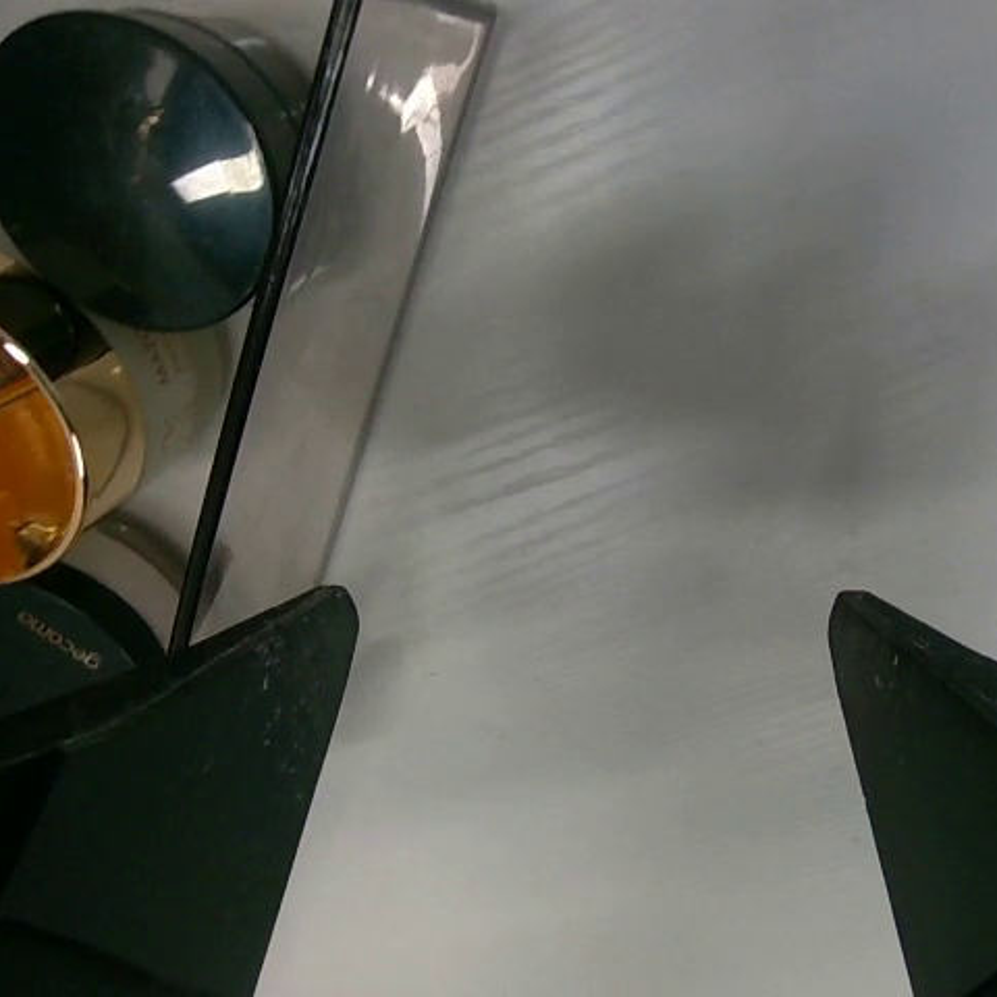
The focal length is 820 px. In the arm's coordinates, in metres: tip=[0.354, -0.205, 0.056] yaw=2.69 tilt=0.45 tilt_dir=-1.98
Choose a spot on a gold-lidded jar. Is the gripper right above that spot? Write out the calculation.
Gold-lidded jar: at (17, 445)
Where the gripper would land: (600, 518)
Error right in the image ≈ -0.088 m
Error up in the image ≈ 0.035 m
Image right, in the arm's axes = (cos(yaw), sin(yaw)) = (cos(2.69), sin(2.69)) = (-0.900, 0.436)
Image up, in the arm's axes = (-sin(yaw), cos(yaw)) = (-0.436, -0.900)
Move = error right * image right + error up * image up = -0.088 * (-0.900, 0.436) + 0.035 * (-0.436, -0.900) = (0.064, -0.070) m
Target = tip + move = (0.354, -0.205) + (0.064, -0.070) = (0.418, -0.275) m
Length of the move = sqrt(0.064^2 + (-0.070)^2) = 0.095 m
Lined up (within 0.02 m)? 0.095 >= 0.02, so no
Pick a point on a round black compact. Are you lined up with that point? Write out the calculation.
Round black compact: at (133, 169)
Where the gripper would land: (600, 518)
Error right in the image ≈ -0.067 m
Error up in the image ≈ 0.074 m
Image right, in the arm's axes = (cos(yaw), sin(yaw)) = (cos(2.69), sin(2.69)) = (-0.900, 0.436)
Image up, in the arm's axes = (-sin(yaw), cos(yaw)) = (-0.436, -0.900)
Move = error right * image right + error up * image up = -0.067 * (-0.900, 0.436) + 0.074 * (-0.436, -0.900) = (0.028, -0.096) m
Target = tip + move = (0.354, -0.205) + (0.028, -0.096) = (0.382, -0.301) m
Length of the move = sqrt(0.028^2 + (-0.096)^2) = 0.100 m
Lined up (within 0.02 m)? 0.100 >= 0.02, so no
